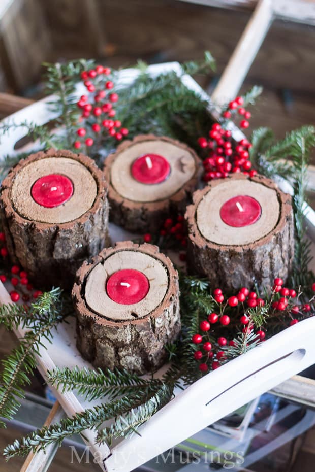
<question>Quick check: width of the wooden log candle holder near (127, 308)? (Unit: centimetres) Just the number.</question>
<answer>9</answer>
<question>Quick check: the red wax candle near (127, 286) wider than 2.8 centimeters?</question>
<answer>Yes.</answer>
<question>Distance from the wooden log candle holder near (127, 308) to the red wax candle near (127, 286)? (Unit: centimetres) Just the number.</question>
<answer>2</answer>
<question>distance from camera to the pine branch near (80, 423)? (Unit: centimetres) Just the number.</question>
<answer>74</answer>
